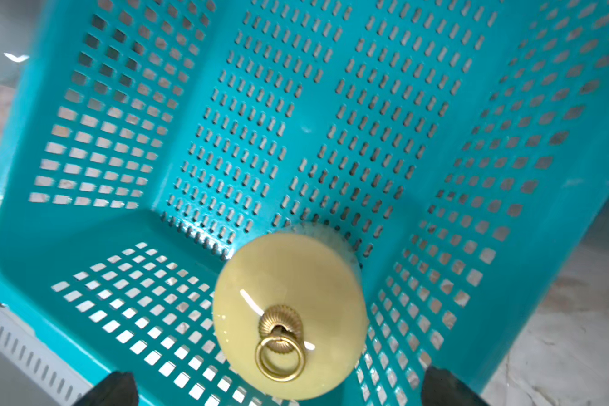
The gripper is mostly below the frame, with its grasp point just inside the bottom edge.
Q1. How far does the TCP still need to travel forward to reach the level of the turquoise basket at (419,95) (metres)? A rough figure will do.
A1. 0.16 m

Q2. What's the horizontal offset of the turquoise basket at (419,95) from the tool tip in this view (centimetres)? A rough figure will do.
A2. 10 cm right

